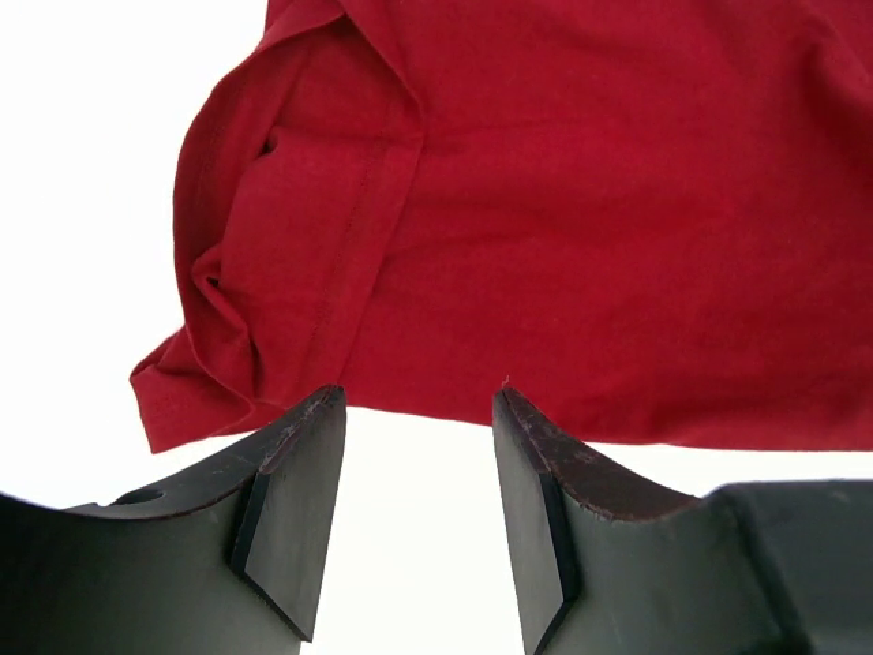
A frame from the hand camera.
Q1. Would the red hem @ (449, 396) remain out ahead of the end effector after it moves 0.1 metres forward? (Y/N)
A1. N.

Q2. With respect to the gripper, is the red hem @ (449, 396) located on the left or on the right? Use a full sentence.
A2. To line up with the red hem @ (449, 396), the gripper must shift right.

